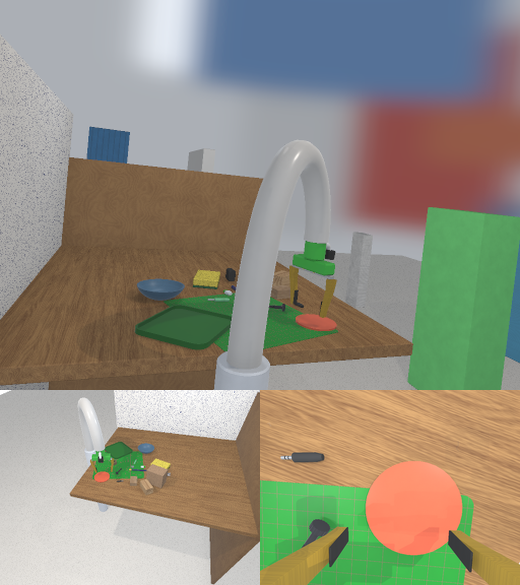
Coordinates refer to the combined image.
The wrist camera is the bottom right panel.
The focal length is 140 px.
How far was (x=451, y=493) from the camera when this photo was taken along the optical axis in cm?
14.3

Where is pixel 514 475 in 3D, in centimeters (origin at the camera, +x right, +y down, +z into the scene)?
(12.5, -1.2, 14.4)

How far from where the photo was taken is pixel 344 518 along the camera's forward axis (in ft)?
0.506

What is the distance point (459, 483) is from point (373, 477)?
88mm

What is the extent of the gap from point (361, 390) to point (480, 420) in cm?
12.0

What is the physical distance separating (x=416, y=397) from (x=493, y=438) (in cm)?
8.6

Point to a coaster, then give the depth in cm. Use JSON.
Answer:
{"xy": [413, 508], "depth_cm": 14.6}

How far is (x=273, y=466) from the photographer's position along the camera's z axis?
0.152 m

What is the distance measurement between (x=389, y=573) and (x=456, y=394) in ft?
0.643

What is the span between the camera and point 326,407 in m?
0.144

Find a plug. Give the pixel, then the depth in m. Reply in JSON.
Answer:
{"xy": [304, 457], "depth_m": 0.140}

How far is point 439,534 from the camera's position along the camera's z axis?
148 millimetres

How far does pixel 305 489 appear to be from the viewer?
0.500ft

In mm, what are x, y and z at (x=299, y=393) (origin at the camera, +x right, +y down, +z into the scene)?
(-90, -94, 143)

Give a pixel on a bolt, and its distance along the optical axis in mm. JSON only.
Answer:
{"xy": [317, 530], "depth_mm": 136}

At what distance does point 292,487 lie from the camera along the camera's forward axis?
153mm

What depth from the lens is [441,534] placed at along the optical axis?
0.148 metres
